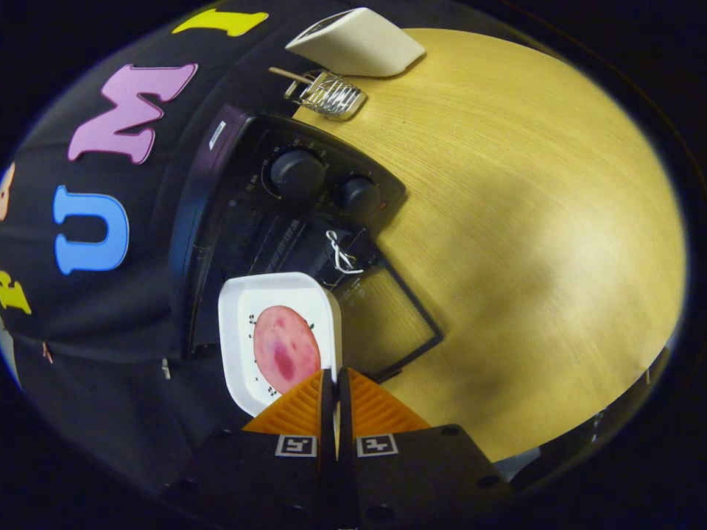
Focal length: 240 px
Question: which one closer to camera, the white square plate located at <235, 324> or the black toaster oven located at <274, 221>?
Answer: black toaster oven

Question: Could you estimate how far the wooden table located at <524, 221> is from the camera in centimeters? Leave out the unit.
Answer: 18.1

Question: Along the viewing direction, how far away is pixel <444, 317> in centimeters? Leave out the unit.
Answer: 22.8

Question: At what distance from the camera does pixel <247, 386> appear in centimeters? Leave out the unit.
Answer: 21.4

